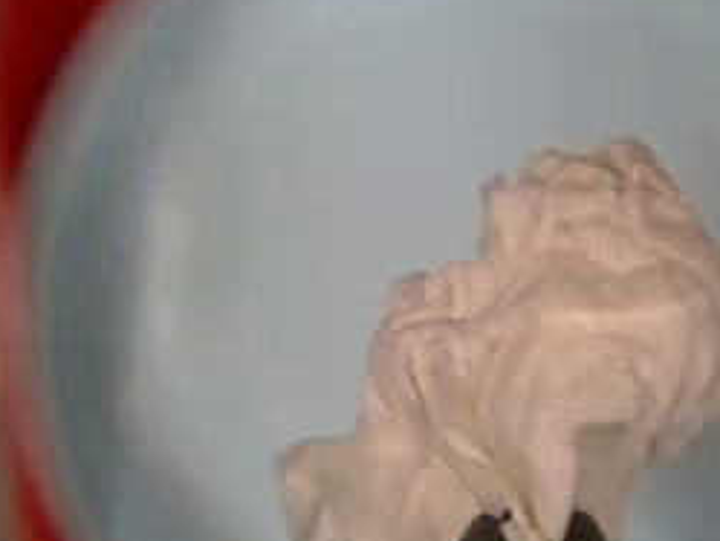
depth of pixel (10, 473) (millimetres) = 201
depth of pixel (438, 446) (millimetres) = 105
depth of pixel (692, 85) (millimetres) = 187
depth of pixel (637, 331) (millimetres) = 98
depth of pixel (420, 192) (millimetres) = 194
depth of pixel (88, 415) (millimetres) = 191
